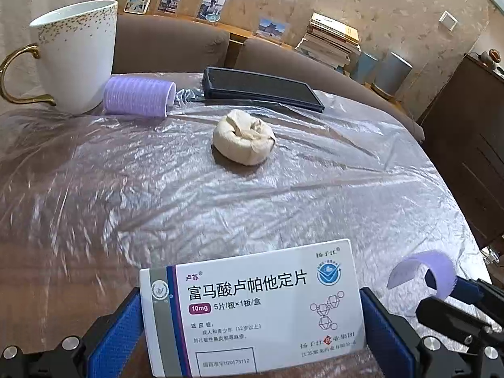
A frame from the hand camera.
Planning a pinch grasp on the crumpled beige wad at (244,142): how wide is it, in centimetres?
Just about 5.5 cm.

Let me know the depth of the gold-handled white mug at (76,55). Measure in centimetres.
It's roughly 14.0 cm from the lens.

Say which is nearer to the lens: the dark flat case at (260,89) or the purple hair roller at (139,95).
the purple hair roller

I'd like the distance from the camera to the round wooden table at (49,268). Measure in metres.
Maybe 0.131 m.

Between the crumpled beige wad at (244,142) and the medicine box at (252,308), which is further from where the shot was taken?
The crumpled beige wad is the farther one.

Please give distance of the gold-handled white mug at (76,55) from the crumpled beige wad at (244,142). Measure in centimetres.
17.9 cm

